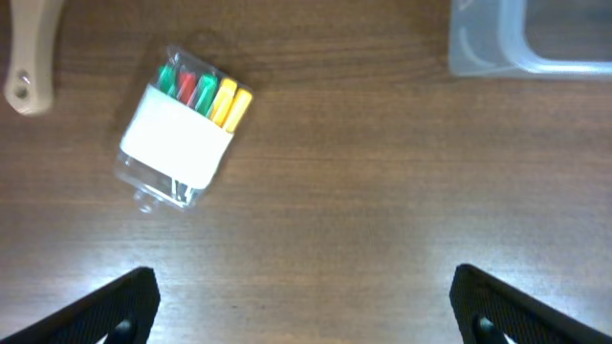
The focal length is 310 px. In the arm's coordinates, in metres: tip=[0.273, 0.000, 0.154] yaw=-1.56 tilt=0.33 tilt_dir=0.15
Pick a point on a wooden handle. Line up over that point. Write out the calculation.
Wooden handle: pixel (29, 87)
Where the gripper would land: (315, 187)
Gap right in the image ≈ -0.222 m
Gap up in the image ≈ 0.079 m
Image right, in the arm's axes = (cos(yaw), sin(yaw)) = (cos(-1.56), sin(-1.56)) = (0.011, -1.000)
Image up, in the arm's axes = (-sin(yaw), cos(yaw)) = (1.000, 0.011)
Move = gap right × image right + gap up × image up = -0.222 × (0.011, -1.000) + 0.079 × (1.000, 0.011) = (0.077, 0.223) m
Goal = tip + move = (0.273, 0.000) + (0.077, 0.223) = (0.350, 0.223) m
Length of the move = √(0.077² + 0.223²) = 0.236 m
Lined up to begin with (within 0.02 m)? 0.236 ≥ 0.02, so no
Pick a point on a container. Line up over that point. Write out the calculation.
Container: pixel (519, 38)
Where the gripper would land: (315, 187)
Gap right in the image ≈ 0.098 m
Gap up in the image ≈ 0.091 m
Image right, in the arm's axes = (cos(yaw), sin(yaw)) = (cos(-1.56), sin(-1.56)) = (0.011, -1.000)
Image up, in the arm's axes = (-sin(yaw), cos(yaw)) = (1.000, 0.011)
Move = gap right × image right + gap up × image up = 0.098 × (0.011, -1.000) + 0.091 × (1.000, 0.011) = (0.092, -0.097) m
Goal = tip + move = (0.273, 0.000) + (0.092, -0.097) = (0.365, -0.097) m
Length of the move = √(0.092² + (-0.097)²) = 0.134 m
Lined up to begin with (within 0.02 m)? 0.134 ≥ 0.02, so no
